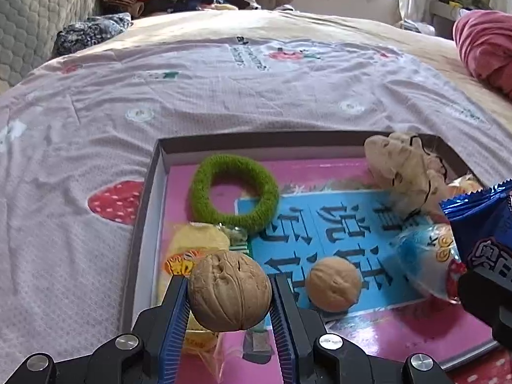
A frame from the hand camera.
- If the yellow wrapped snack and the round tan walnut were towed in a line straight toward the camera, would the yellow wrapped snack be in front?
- No
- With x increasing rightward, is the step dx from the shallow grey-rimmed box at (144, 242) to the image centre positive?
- Yes
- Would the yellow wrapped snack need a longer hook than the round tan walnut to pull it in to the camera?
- Yes
